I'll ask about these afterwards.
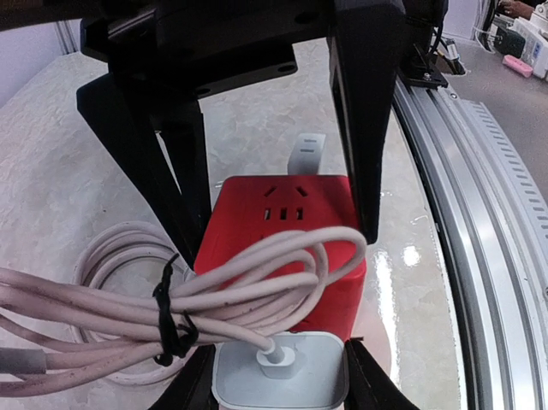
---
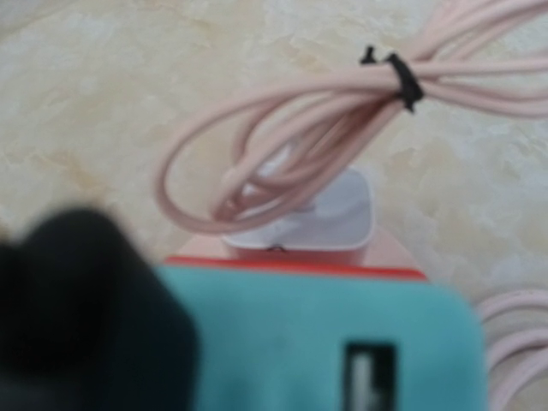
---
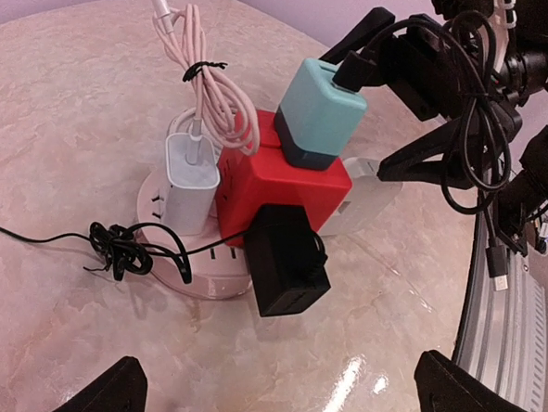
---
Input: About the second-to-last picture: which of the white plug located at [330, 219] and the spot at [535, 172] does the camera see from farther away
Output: the spot at [535, 172]
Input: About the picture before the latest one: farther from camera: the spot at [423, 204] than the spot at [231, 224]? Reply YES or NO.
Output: YES
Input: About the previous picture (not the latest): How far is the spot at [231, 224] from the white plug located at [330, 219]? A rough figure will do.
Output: 31 mm
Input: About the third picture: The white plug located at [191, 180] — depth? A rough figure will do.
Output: 159 mm
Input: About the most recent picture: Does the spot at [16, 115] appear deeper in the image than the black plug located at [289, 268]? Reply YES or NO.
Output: YES
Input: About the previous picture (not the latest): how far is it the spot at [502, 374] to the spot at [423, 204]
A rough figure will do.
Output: 82 mm
